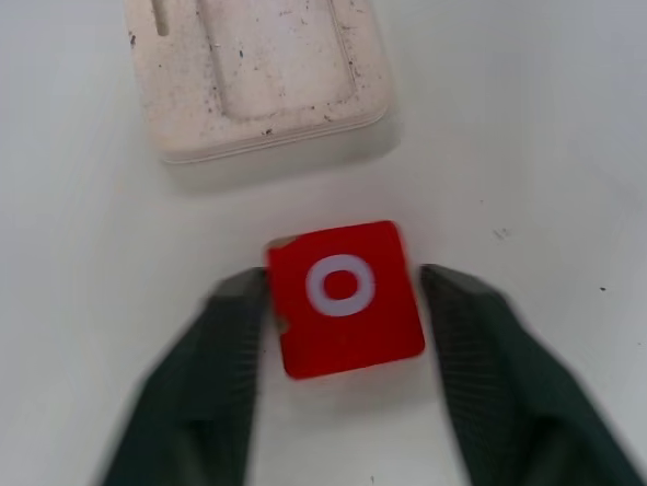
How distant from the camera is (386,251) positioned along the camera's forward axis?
10.3cm

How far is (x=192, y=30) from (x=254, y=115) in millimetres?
26

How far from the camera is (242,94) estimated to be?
0.11 metres

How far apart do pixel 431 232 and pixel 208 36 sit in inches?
2.88

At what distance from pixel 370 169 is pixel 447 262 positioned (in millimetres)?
30

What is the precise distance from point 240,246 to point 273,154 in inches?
1.00

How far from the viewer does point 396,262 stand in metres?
0.10

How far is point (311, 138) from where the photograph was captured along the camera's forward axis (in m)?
0.11

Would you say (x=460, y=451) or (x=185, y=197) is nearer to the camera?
(x=460, y=451)

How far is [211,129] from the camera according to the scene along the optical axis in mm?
100

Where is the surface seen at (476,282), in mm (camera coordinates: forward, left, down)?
(90, -32, 8)

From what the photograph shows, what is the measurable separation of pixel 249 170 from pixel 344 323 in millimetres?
45

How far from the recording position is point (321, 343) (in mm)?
95

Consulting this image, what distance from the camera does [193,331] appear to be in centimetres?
7.5

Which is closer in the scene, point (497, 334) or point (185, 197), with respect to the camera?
point (497, 334)

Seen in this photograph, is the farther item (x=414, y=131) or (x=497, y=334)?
(x=414, y=131)

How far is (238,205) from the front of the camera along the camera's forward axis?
10.8cm

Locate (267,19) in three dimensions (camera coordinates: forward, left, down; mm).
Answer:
(110, 14, -57)

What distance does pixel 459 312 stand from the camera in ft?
0.27

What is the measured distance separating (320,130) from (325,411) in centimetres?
6.4

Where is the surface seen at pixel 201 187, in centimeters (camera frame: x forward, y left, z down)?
(10.9, 3.1, -1.4)
